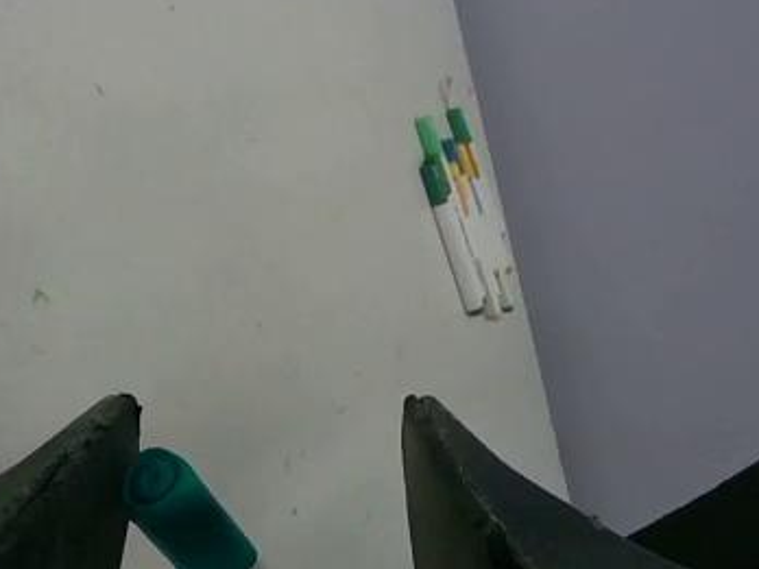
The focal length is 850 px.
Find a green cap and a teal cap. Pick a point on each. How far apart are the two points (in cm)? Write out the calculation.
Green cap: pixel (428, 131), depth: about 63.3 cm
Teal cap: pixel (171, 502), depth: about 13.6 cm
Gap in the image plane: about 16.9 cm
Depth gap = 63.3 - 13.6 = 49.7 cm
Straight-line distance = sqrt(gap in the image plane^2 + depth gap^2) = sqrt(16.9^2 + 49.7^2) = 52.5 cm
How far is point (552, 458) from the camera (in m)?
0.788
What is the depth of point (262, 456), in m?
0.374
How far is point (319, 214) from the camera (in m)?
0.466
